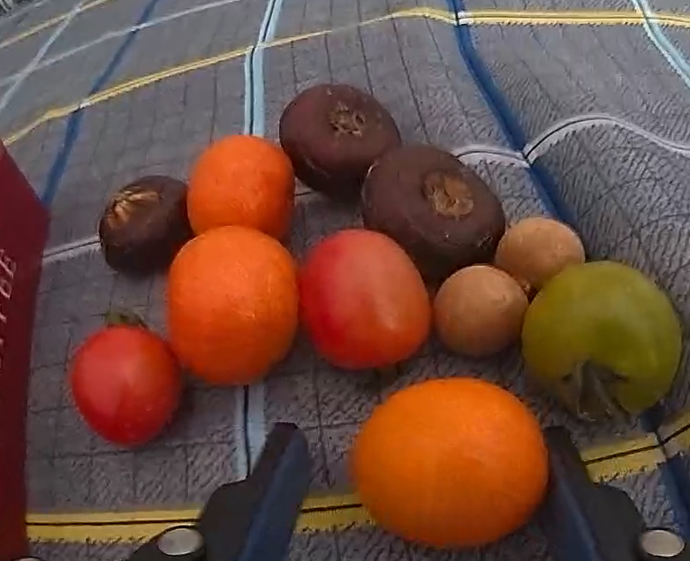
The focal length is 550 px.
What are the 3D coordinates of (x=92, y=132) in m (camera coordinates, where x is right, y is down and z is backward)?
(-0.132, -0.076, -0.253)

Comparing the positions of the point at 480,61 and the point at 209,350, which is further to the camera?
the point at 480,61

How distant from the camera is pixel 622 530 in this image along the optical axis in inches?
2.97

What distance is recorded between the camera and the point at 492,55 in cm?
22.6

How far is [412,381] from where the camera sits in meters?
0.138

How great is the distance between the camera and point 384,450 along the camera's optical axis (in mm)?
99

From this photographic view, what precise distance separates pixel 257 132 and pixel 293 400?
123 millimetres

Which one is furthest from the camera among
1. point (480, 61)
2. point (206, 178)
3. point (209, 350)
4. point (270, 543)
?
point (480, 61)

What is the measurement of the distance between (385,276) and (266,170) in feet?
0.177

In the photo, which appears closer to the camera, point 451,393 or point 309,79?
point 451,393

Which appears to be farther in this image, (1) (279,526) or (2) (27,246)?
(2) (27,246)

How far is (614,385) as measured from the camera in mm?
103

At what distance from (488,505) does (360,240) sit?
0.219 feet

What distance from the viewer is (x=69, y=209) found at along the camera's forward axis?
0.713 ft

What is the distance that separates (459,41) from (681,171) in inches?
5.06

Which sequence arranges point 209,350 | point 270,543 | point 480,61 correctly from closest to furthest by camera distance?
point 270,543, point 209,350, point 480,61

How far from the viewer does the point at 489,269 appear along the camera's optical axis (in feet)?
0.425

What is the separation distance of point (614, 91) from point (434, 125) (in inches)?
3.30

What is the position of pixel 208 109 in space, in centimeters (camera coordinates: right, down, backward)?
(-6.4, -7.8, -23.7)

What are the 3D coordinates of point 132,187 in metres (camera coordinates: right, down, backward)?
(-0.075, -0.032, -0.178)

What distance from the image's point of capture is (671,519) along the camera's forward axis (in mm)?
100

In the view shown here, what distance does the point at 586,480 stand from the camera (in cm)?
9.1

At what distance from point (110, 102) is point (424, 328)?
9.12 inches
